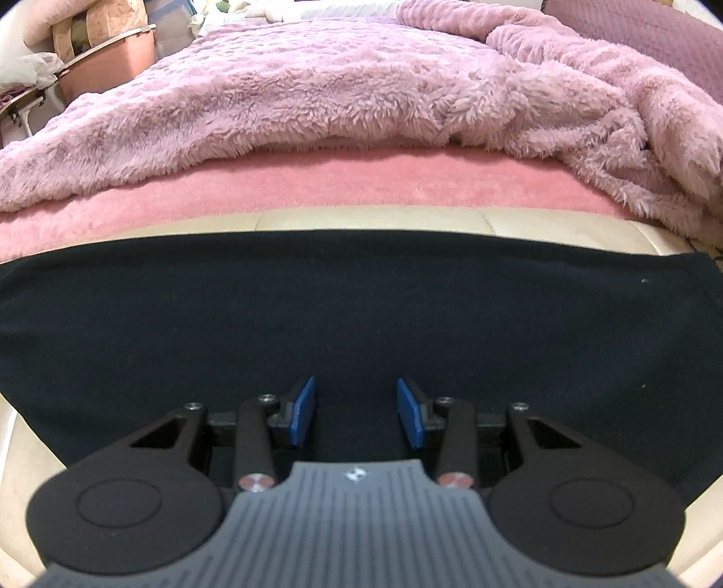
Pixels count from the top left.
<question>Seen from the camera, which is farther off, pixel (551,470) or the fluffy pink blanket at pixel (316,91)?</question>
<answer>the fluffy pink blanket at pixel (316,91)</answer>
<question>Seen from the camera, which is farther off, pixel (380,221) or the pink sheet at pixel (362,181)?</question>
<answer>the pink sheet at pixel (362,181)</answer>
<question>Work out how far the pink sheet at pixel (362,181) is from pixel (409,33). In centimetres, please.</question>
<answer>~96.9 cm</answer>
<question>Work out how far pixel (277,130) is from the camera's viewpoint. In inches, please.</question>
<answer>~11.3 in</answer>
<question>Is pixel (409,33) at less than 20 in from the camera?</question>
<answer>no</answer>
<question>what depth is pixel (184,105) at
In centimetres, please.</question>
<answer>~27.9 cm</answer>
